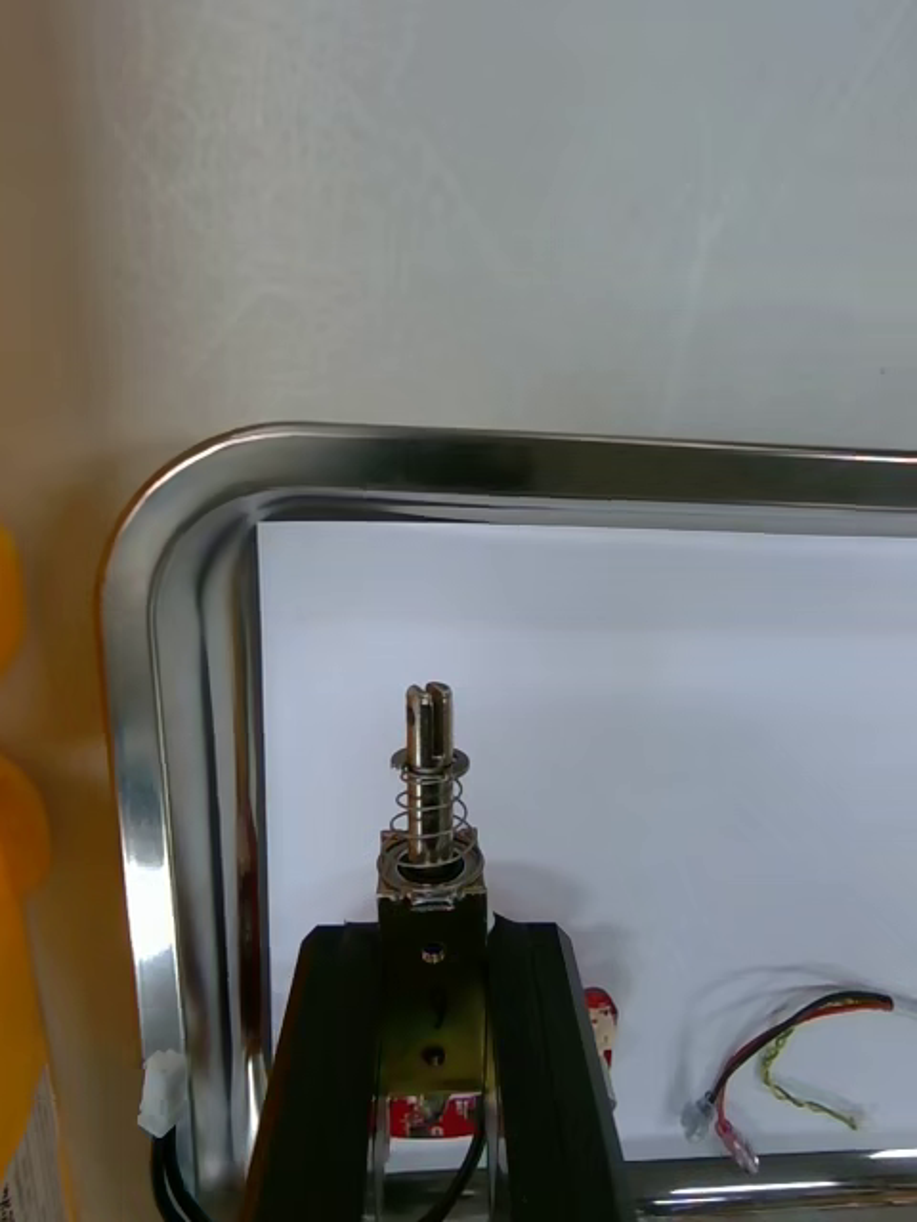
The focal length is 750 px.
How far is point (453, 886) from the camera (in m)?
0.098
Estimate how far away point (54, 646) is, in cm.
17.1
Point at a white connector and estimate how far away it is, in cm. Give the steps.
Pixel: (163, 1079)
Endpoints: (158, 1137), (169, 1050)
Size in the image = sqrt((169 - 158)^2 + (1137 - 1050)^2) = 88 px
Physical size ≈ 2.1 cm
Distance = focal length * physical size / size in the image = 750 * 2.1 / 88 = 17.9 cm
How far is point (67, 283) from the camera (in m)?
0.150
